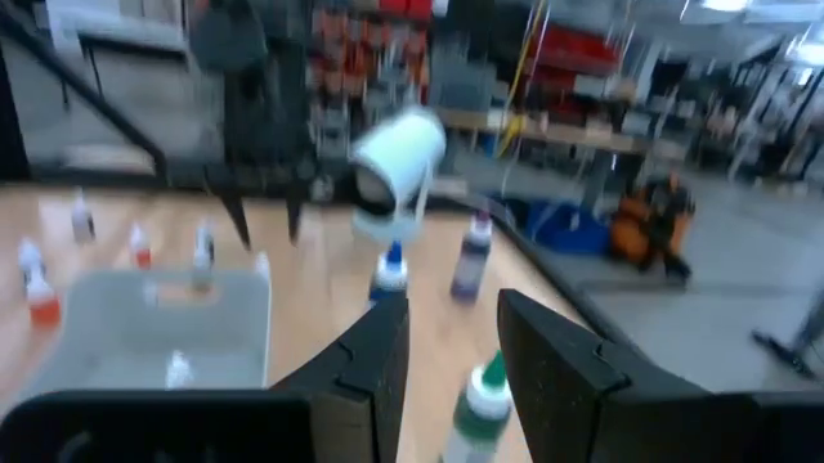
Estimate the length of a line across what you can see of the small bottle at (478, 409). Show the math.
Actual size ≈ 3.2 cm
Edges: (457, 402), (507, 419)
Size in the image = √((507 − 457)² + (419 − 402)²) = 53 px
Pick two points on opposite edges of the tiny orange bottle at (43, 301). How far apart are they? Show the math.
Actual size ≈ 4.9 cm
Edges: (38, 270), (48, 327)
Size in the image = √((48 − 38)² + (327 − 270)²) = 58 px
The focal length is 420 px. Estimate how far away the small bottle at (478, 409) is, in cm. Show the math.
Depth = focal length × actual size / size in the image = 420 × 3.2 / 53 = 25.4 cm
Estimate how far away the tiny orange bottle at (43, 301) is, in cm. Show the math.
Depth = focal length × actual size / size in the image = 420 × 4.9 / 58 = 35.5 cm
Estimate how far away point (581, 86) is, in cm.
354.7
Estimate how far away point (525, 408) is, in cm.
8.7
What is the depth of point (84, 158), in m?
0.639
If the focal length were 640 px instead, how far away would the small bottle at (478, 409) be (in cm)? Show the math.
Depth = focal length × actual size / size in the image = 640 × 3.2 / 53 = 38.6 cm
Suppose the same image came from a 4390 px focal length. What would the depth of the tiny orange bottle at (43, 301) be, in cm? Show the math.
Depth = focal length × actual size / size in the image = 4390 × 4.9 / 58 = 370.9 cm
